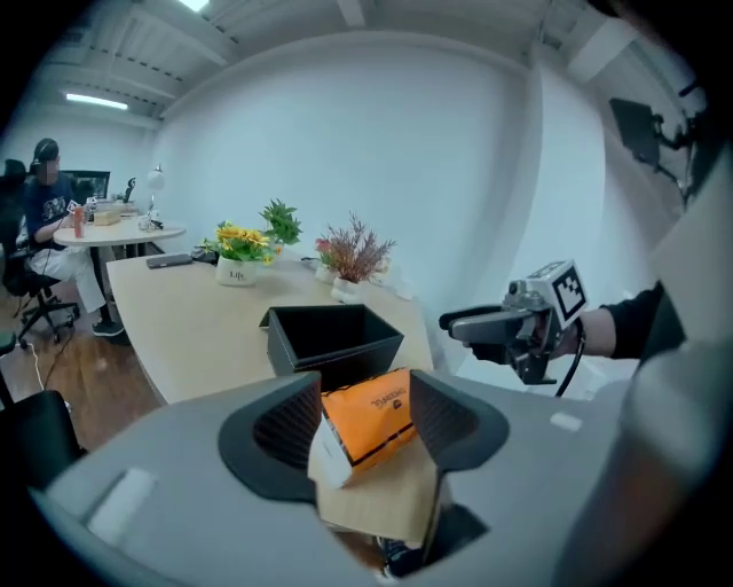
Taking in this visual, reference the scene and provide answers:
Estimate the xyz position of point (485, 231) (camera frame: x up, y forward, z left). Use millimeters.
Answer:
(357, 875, -699)

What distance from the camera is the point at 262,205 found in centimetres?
112.4

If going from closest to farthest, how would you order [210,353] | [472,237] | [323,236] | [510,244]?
[210,353]
[510,244]
[472,237]
[323,236]

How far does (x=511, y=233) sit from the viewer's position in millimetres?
735

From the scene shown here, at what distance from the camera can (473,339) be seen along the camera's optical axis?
17.4cm

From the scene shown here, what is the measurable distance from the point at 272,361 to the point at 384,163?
1125 millimetres

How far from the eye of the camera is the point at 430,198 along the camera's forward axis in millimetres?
901

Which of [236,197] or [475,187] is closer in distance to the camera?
[475,187]

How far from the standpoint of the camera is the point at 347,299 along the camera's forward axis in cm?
59.6

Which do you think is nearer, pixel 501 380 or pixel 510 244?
pixel 501 380

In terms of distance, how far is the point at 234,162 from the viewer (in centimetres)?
109.5

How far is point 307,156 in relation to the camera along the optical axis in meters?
0.97

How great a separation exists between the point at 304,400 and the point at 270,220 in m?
0.85

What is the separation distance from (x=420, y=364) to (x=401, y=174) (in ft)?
3.29

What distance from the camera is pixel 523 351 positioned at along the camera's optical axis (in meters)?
0.15

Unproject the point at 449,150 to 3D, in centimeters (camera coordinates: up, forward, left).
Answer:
(83.2, 79.7, -49.0)

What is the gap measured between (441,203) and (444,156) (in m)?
0.30

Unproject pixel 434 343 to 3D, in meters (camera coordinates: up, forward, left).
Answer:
(-0.339, 1.058, -0.443)

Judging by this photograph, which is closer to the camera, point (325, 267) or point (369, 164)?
point (325, 267)

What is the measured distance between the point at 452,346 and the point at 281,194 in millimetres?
1537

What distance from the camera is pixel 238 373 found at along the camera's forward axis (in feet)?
0.74

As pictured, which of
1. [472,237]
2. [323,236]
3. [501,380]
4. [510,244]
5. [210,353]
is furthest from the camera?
[323,236]

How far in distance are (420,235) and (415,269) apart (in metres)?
0.21
